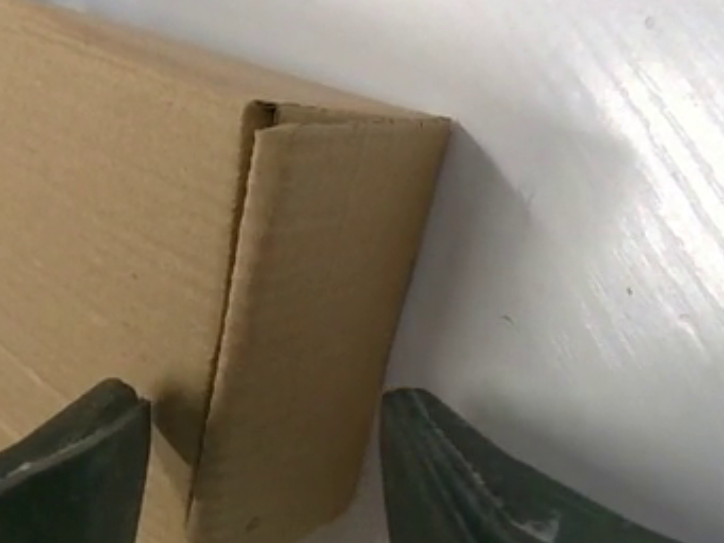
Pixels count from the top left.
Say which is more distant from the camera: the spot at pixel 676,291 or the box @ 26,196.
It would be the box @ 26,196.

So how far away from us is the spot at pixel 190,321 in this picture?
The spot at pixel 190,321 sits about 14.0 cm away.

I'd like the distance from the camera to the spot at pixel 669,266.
I'd say 13.4 cm.

